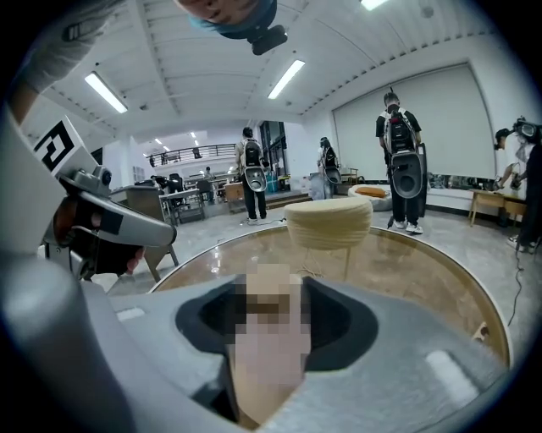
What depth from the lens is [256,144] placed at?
215.6 cm

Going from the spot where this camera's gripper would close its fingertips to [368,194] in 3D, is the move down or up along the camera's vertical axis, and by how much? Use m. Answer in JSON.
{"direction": "up", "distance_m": 0.416}

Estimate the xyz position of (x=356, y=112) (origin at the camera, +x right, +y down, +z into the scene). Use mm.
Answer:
(2248, -2717, 2498)

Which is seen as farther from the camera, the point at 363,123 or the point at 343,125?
the point at 343,125

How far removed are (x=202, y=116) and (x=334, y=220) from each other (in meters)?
4.43

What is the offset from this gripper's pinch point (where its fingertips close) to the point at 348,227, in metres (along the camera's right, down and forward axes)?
(0.163, -0.025, 0.134)

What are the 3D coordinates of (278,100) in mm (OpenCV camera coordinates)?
(140, -3291, 2944)

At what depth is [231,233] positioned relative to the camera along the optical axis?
192.5 centimetres

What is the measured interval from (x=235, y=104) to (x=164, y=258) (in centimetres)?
401.7

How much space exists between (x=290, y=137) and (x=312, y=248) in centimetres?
594.4

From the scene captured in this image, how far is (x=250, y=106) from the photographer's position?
3.09 meters

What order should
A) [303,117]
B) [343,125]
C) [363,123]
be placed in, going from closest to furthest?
[363,123] → [343,125] → [303,117]

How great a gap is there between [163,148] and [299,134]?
783.0 cm

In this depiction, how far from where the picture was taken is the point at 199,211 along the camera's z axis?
3.31 meters

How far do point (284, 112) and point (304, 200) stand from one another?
10.334 ft

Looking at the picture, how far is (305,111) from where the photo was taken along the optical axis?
3.71 m

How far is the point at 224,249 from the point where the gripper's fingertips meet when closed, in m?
0.31

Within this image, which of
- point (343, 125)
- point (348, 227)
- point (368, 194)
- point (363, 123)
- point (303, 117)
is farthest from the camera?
point (303, 117)

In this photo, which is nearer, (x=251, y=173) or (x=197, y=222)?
(x=251, y=173)

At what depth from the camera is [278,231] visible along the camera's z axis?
17.70 inches

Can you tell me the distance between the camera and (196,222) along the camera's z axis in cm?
299.7

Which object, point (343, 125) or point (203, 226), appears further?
point (343, 125)

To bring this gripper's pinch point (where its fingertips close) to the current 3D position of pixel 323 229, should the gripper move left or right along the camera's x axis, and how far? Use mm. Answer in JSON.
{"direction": "right", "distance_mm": 112}

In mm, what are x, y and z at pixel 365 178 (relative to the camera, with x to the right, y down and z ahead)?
(2476, -960, 2909)

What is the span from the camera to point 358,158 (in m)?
2.93

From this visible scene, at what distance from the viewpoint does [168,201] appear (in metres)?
2.95

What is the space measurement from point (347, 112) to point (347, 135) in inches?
27.00
